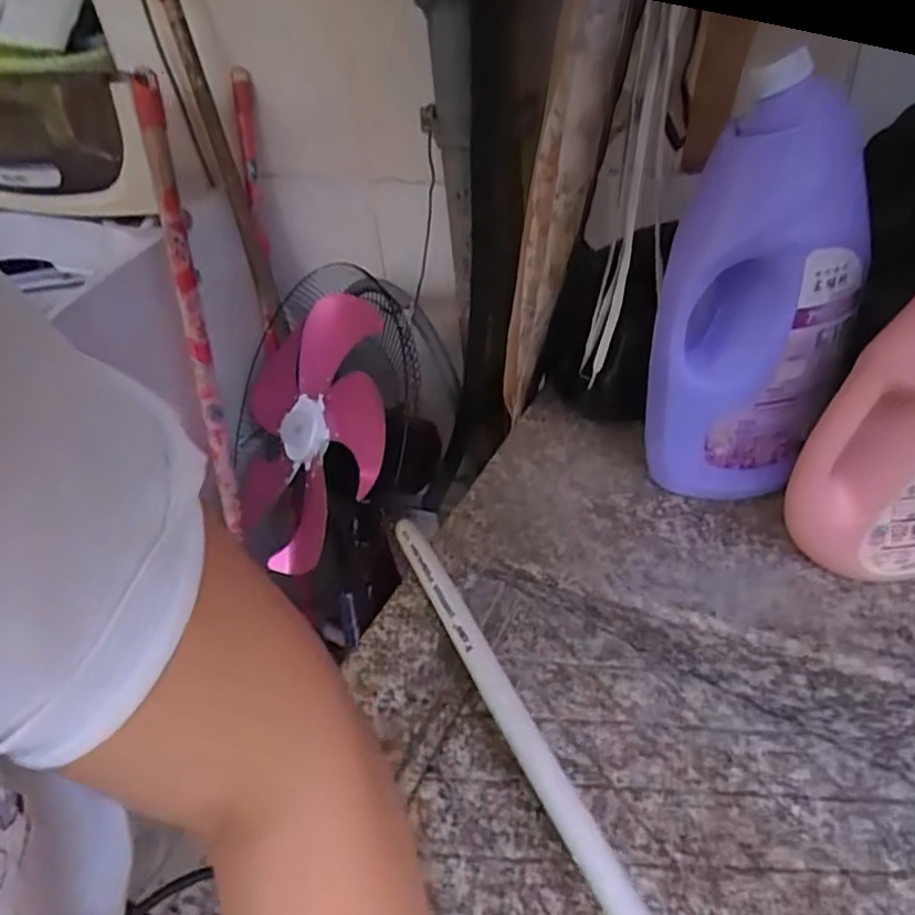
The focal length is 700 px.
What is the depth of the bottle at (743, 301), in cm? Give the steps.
Edges: (804, 48), (692, 497)
Actual size: about 31.0 cm
Size in the image = sqrt((804 - 692)^2 + (497 - 48)^2) = 463 px
Depth = focal length * actual size / size in the image = 700 * 31.0 / 463 = 46.9 cm
